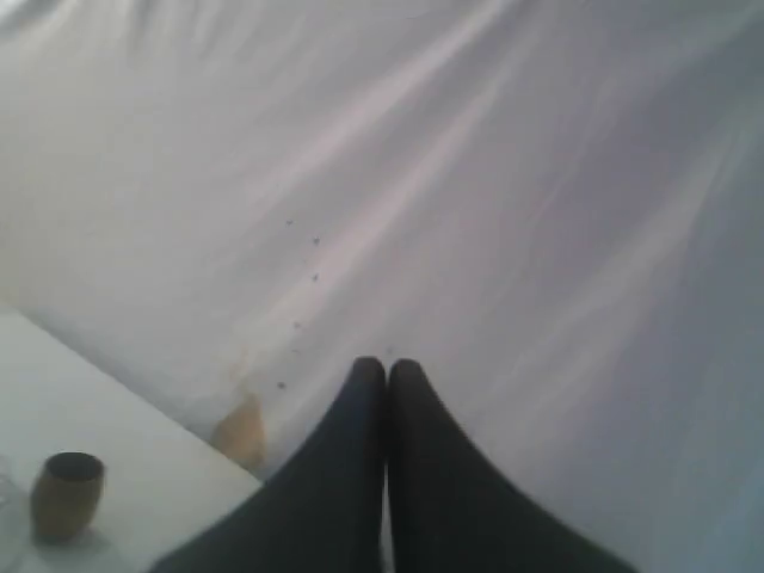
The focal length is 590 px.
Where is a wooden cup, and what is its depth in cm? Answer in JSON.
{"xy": [68, 493], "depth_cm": 64.9}
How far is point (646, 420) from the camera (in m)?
0.738
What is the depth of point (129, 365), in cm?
112.6
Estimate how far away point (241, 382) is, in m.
1.018
